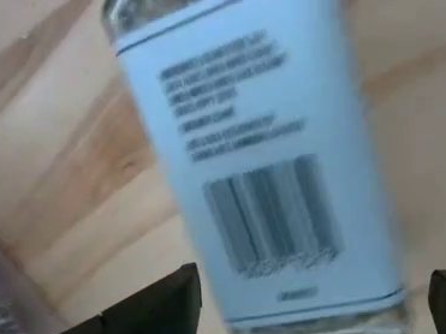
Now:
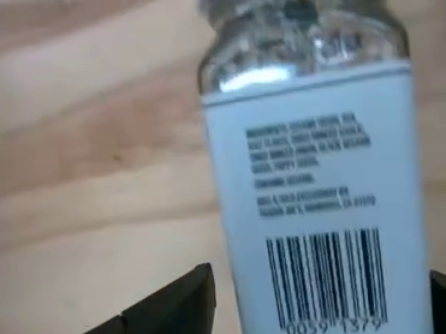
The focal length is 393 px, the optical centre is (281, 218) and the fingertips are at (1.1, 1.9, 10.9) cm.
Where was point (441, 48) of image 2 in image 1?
out of view
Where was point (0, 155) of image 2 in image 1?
[41, 202]
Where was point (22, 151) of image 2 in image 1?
[56, 191]
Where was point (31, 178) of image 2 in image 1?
[73, 212]
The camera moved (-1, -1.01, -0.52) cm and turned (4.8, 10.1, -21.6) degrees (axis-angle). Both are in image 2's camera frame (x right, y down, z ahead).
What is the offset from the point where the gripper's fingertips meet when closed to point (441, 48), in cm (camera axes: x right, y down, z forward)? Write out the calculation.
Match in image 1: out of view, so can't triangulate
Depth by eye ~ 10.6 cm
Right of the camera = (x - centre x) * depth / focal length = (441 - 281) * 10.6 / 393 = 4.3 cm
Down from the camera = (y - centre y) * depth / focal length = (48 - 218) * 10.6 / 393 = -4.6 cm
Offset = (right, down, depth) - fingertips = (4.3, -4.6, 10.6) - (1.1, 1.9, 10.9) = (3.2, -6.5, -0.3) cm
Between the fingers? no
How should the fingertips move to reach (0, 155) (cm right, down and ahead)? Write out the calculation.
Match in image 1: (41, 202)
Lens distortion: small
Without the rotation = (41, 202) rotated by (-4.8, -10.1, 21.6) degrees = (-41, 122)
Parallax in x = -41 - 0 = -41 px
Pixels from centre = -41 - 281 = -322 px
Depth = (focal length * move right - pixels from centre * move ahead) / parallax = (393 * (-1) - (-322) * (-0.52)) / (-41) = (-393 - 167.44) / (-41) = -560.44 / (-41) = 13.7 cm
Right of the camera = (x - centre x) * depth / focal length = (0 - 281) * 13.7 / 393 = -9.8 cm
Down from the camera = (y - centre y) * depth / focal length = (155 - 218) * 13.7 / 393 = -2.2 cm
Offset = (right, down, depth) - fingertips = (-9.8, -2.2, 13.7) - (1.1, 1.9, 10.9) = (-10.9, -4.1, 2.8) cm
Between the fingers? no
